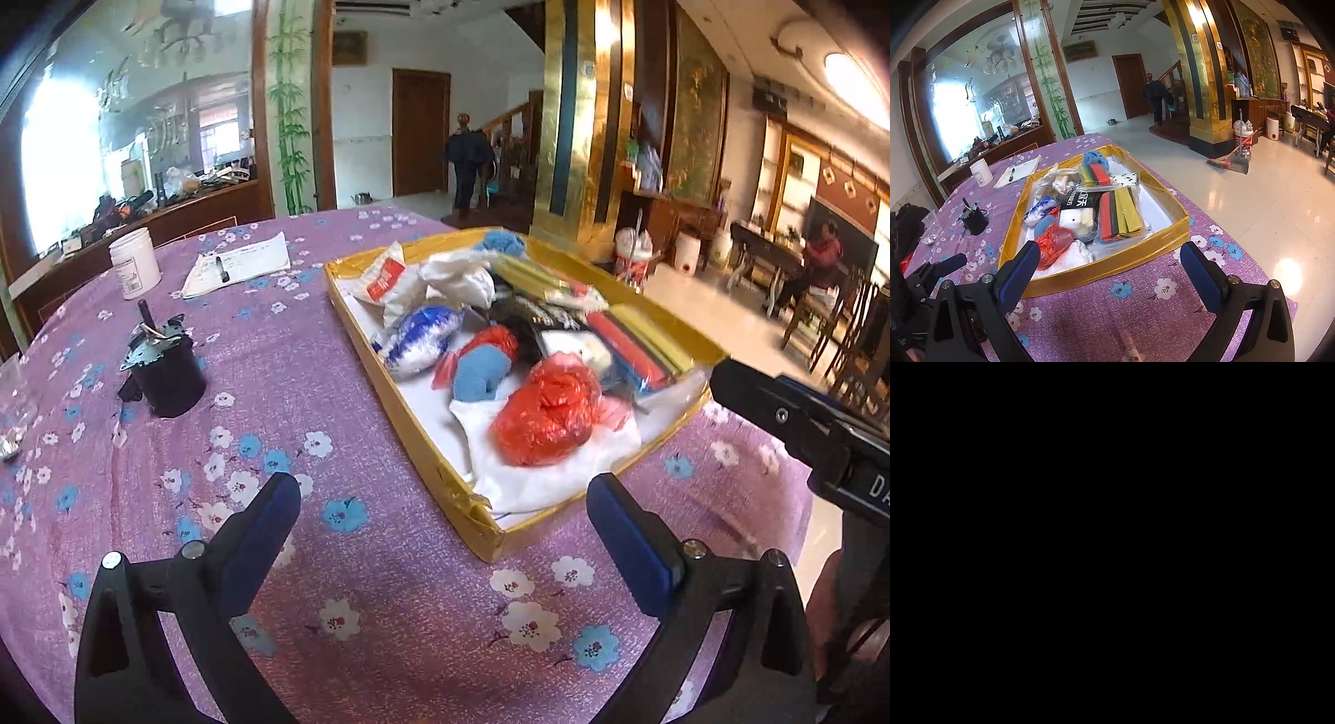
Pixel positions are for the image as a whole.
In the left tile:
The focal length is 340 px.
Question: How far from the camera would you say the blue-and-white bag at <420, 340> is?
Answer: 23.2 centimetres

Question: Does the pen at <222, 270> or the red plastic bag at <546, 418> sit farther from the camera?
Answer: the pen

Question: Figure out whether the black pot at <167, 368> or the spot at pixel <280, 128> is nearer the camera.
Answer: the black pot at <167, 368>

Question: For the log: distance between the black pot at <167, 368> and the blue-and-white bag at <420, 340>?
Answer: 19.3 centimetres

Question: how far away is the gold-rimmed tray at <423, 446> from the red plastic bag at <546, 418>
Answer: 6.0 centimetres

Question: How much further from the lens than the gold-rimmed tray at <423, 446> is the blue cloth at <479, 371>?
Answer: 5.2 centimetres

Question: Estimate depth: the spot at pixel <327, 495>.
Answer: 17.1 centimetres

Question: I'd like to know how much farther the spot at pixel <437, 174> is than the spot at pixel <545, 159> from where the camera is.
Answer: 273.6 centimetres

